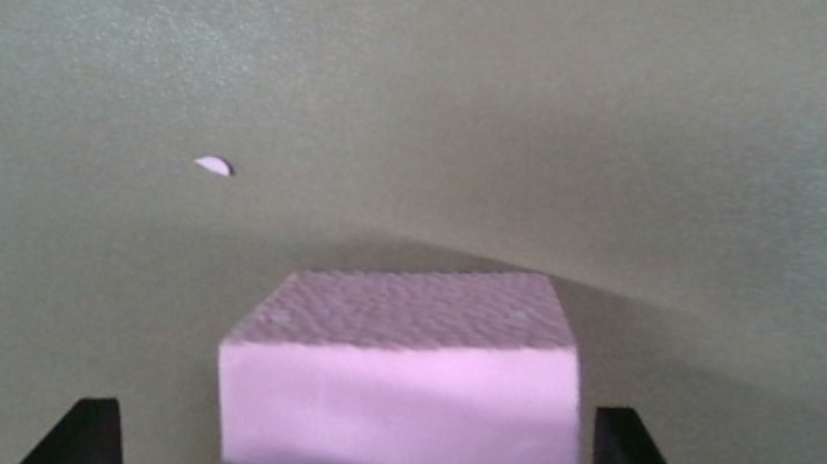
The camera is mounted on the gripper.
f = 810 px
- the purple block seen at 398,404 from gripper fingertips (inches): 1.6
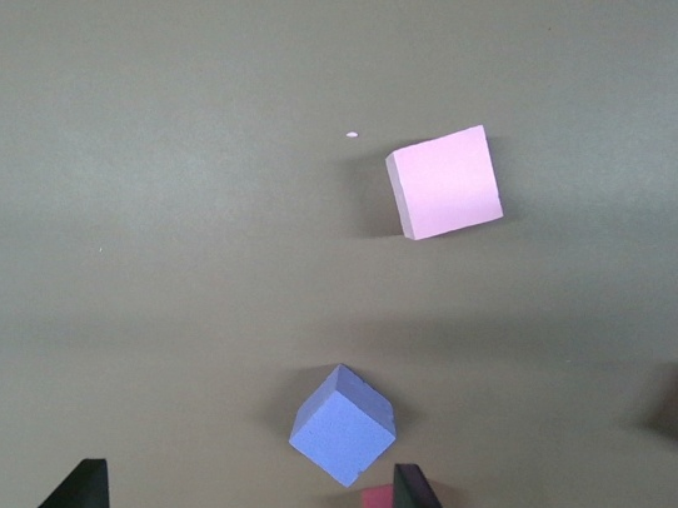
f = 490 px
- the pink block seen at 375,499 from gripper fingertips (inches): 11.7
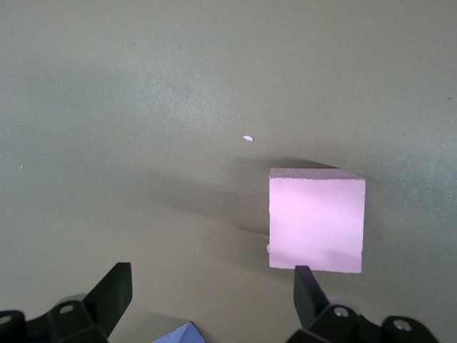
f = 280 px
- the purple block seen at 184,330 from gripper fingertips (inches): 5.3
